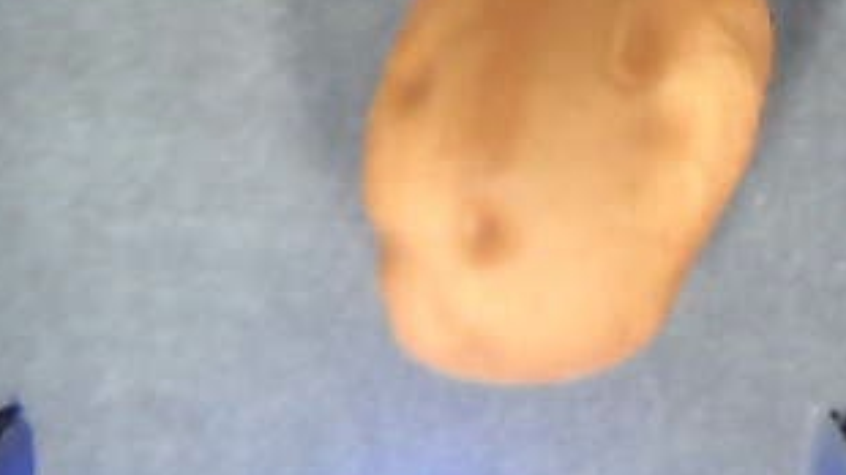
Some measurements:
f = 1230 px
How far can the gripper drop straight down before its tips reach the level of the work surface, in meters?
0.119 m

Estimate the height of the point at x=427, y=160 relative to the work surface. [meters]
0.055 m

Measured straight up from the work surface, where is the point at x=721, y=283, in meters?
0.000 m

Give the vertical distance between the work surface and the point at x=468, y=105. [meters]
0.056 m

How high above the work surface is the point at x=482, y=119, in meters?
0.057 m

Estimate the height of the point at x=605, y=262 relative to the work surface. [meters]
0.054 m

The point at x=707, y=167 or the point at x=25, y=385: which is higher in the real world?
the point at x=707, y=167

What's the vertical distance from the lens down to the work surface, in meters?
0.242 m

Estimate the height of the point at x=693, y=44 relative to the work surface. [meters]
0.051 m

